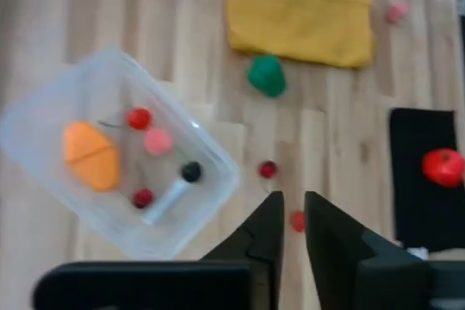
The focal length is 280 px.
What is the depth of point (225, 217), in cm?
35.0
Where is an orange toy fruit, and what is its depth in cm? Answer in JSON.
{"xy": [92, 159], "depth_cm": 27.3}
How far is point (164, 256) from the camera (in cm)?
31.9
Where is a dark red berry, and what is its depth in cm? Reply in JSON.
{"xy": [268, 166], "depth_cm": 36.3}
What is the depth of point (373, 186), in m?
0.438
